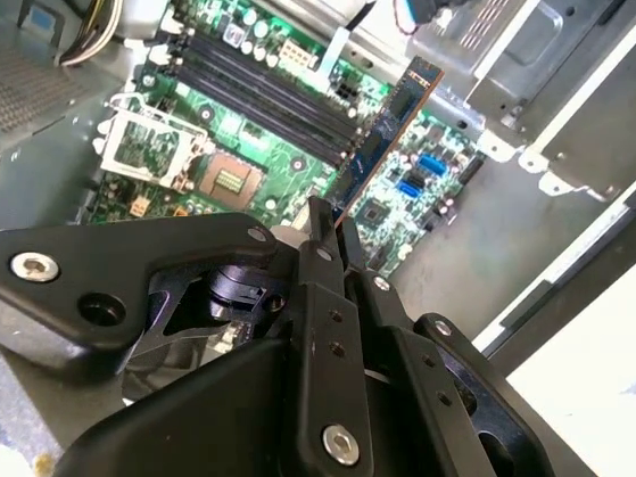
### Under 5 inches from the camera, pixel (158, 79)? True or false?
False.

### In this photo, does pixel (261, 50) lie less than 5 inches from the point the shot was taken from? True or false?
False.

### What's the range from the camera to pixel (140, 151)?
About 13.0 inches.

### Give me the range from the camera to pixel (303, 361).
About 3.0 inches.

